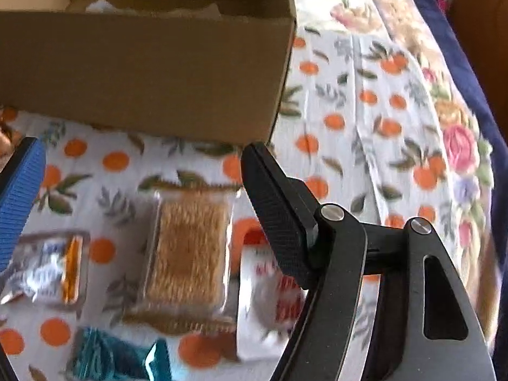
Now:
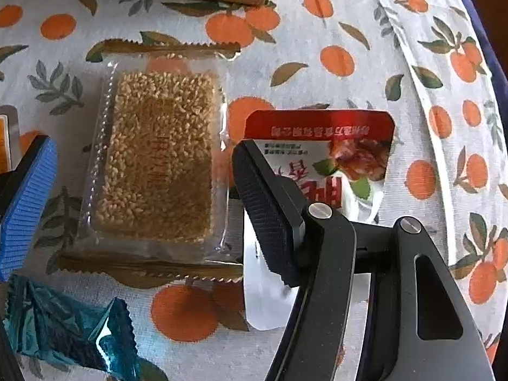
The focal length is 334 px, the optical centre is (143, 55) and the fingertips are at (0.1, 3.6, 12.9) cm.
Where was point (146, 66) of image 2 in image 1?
[181, 199]
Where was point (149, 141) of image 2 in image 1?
[182, 248]
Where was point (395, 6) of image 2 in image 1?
[371, 135]
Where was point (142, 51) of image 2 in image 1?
[178, 189]
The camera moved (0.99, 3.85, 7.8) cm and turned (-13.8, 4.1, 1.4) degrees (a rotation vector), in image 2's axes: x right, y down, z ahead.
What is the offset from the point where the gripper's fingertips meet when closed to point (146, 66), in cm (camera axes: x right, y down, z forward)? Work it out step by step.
Match in image 1: (181, 199)
Lens distortion: too large to triangulate
Depth ≈ 13.9 cm
Right of the camera = (x − centre x) × depth / focal length = (146 − 143) × 13.9 / 334 = 0.1 cm
Down from the camera = (y − centre y) × depth / focal length = (66 − 55) × 13.9 / 334 = 0.5 cm
From the fingertips = (right, down, depth) − fingertips = (0.1, 0.5, 13.9) − (0.1, 3.6, 12.9) = (0.0, -3.1, 1.0) cm
Between the fingers? no
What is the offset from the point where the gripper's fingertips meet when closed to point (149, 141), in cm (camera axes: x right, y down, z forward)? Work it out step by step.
Match in image 1: (182, 248)
Lens distortion: too large to triangulate
Depth ≈ 11.5 cm
Right of the camera = (x − centre x) × depth / focal length = (149 − 143) × 11.5 / 334 = 0.2 cm
Down from the camera = (y − centre y) × depth / focal length = (141 − 55) × 11.5 / 334 = 3.0 cm
From the fingertips = (right, down, depth) − fingertips = (0.2, 3.0, 11.5) − (0.1, 3.6, 12.9) = (0.1, -0.6, -1.4) cm
Between the fingers? yes
